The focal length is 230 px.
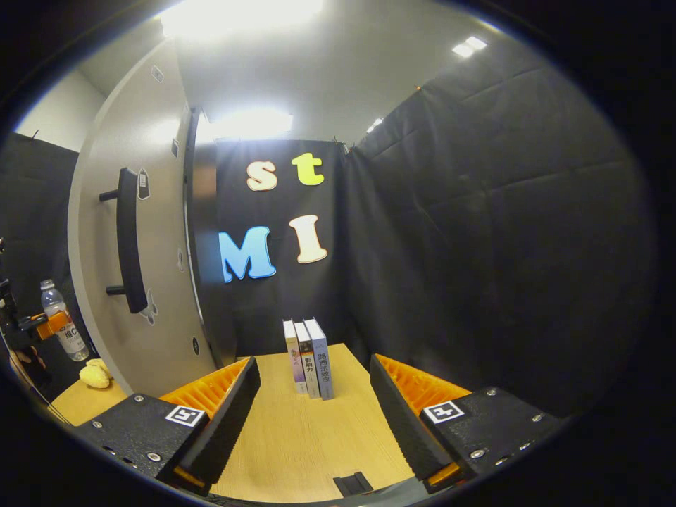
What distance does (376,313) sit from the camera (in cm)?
107.6

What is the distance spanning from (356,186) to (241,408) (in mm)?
1337

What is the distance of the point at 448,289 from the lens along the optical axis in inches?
29.11

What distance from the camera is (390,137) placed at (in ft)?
3.198

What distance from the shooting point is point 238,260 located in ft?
3.503

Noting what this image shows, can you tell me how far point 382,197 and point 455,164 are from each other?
50.5 cm

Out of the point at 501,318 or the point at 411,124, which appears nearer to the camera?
the point at 501,318

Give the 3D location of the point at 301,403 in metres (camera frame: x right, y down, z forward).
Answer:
(-0.085, 0.455, 0.477)

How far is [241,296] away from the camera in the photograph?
3.421 feet

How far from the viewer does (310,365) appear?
1.685 ft

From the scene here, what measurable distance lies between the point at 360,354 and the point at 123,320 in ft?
3.850

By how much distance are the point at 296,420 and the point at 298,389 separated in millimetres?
131

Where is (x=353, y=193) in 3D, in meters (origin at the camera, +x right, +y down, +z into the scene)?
(0.100, -0.403, 1.297)

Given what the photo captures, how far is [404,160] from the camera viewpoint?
0.909 meters

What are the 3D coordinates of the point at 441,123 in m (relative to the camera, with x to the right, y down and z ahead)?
(0.409, -0.550, 0.655)

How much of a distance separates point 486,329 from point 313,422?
585mm

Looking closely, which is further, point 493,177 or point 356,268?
point 356,268

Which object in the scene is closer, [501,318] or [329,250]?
[501,318]

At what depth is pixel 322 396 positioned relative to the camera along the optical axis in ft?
1.631

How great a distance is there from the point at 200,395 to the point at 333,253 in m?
1.165

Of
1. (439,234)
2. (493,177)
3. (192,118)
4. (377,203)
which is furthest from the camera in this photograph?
(377,203)

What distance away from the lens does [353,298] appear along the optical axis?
1.182 m

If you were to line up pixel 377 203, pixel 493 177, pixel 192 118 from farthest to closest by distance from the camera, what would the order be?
pixel 377 203 > pixel 493 177 > pixel 192 118
